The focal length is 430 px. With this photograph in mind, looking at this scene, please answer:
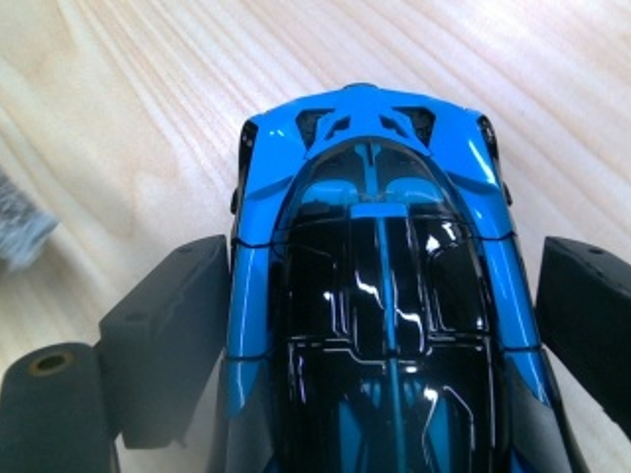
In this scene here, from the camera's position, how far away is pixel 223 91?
0.505 feet

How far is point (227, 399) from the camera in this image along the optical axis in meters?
0.075

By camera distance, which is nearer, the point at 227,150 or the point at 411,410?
the point at 411,410

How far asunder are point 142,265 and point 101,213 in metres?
0.024

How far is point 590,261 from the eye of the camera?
0.249ft

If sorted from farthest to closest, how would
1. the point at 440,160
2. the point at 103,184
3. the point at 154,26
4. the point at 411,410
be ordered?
1. the point at 154,26
2. the point at 103,184
3. the point at 440,160
4. the point at 411,410

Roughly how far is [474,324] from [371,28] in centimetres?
13.1

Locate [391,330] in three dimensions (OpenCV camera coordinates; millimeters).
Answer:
(13, 15, 70)

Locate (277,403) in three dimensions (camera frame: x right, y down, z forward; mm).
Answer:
(-6, 27, 71)

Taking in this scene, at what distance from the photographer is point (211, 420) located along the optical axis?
0.306ft

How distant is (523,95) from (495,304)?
0.099 metres

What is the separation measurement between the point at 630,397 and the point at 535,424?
16mm

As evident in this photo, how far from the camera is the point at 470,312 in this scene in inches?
2.83

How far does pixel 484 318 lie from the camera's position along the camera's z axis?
7.2cm

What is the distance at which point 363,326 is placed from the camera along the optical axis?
7.1 centimetres

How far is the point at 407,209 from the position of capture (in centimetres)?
7.9

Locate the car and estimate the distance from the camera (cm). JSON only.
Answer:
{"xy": [371, 178], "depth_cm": 8.3}

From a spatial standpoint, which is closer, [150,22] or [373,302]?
[373,302]
